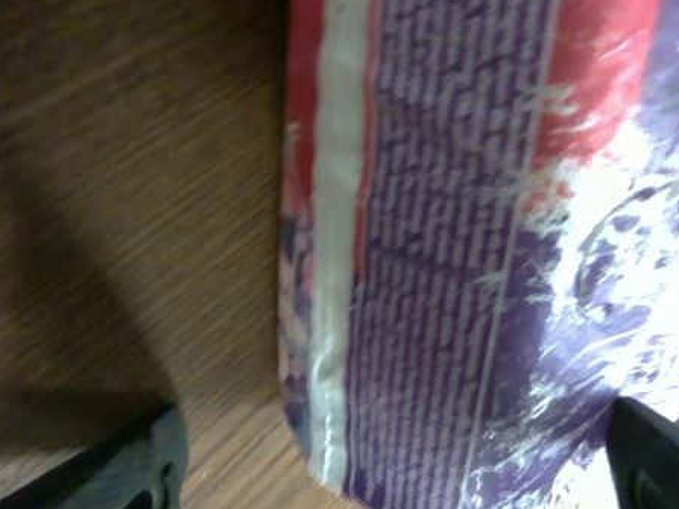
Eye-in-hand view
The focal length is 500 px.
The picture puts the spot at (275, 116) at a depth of 0.090m.
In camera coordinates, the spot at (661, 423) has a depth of 0.073m.
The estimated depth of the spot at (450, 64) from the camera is 0.061m.
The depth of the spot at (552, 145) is 0.058m.
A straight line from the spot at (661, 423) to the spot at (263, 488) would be 0.090m long.
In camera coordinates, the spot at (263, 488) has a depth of 0.122m.
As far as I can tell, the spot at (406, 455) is 0.084m from the camera.
